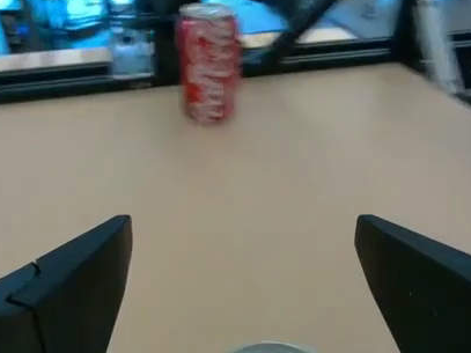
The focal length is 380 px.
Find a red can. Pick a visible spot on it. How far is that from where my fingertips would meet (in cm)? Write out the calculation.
Where the fingertips would meet: pixel (244, 233), depth ≈ 11.0 cm
Red can: pixel (210, 46), depth ≈ 39.7 cm
Forward = object depth - fingertip depth = 39.7 - 11.0 = 28.7 cm
Right of the fingertips ≈ -0.9 cm
Down from the fingertips ≈ -14.7 cm
Total distance = √(forward² + right² + down²) = √(28.7² + (-0.9)² + (-14.7)²) = 32.3 cm
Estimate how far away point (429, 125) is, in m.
0.476
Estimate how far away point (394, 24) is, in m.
0.592
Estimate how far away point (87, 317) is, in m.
0.077
